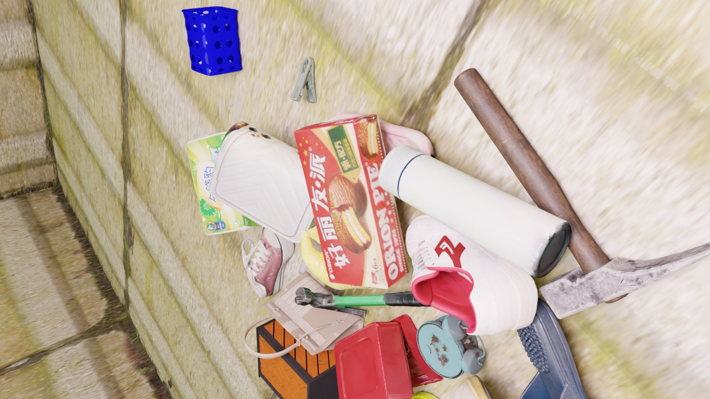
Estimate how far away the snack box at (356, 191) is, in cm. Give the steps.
Edges: (335, 121), (369, 287)
True span ≈ 24.1 cm
Span in pixels = √((369 − 335)² + (287 − 121)²) = 169 px
Focal length ≈ 510 px
Distance from the camera = focal length × true span / span in pixels = 510 × 24.1 / 169 = 72.7 cm
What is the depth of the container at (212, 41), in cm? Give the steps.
Edges: (212, 6), (212, 75)
True span ≈ 13.4 cm
Span in pixels = 75 − 6 = 69 px
Distance from the camera = focal length × true span / span in pixels = 510 × 13.4 / 69 = 99.0 cm
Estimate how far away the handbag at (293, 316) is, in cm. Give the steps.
Edges: (251, 354), (329, 292)
True span ≈ 18.8 cm
Span in pixels = √((329 − 251)² + (354 − 292)²) = 100 px
Distance from the camera = focal length × true span / span in pixels = 510 × 18.8 / 100 = 95.9 cm
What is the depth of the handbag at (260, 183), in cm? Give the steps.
Edges: (213, 166), (313, 221)
True span ≈ 19.6 cm
Span in pixels = √((313 − 213)² + (221 − 166)²) = 114 px
Distance from the camera = focal length × true span / span in pixels = 510 × 19.6 / 114 = 87.7 cm
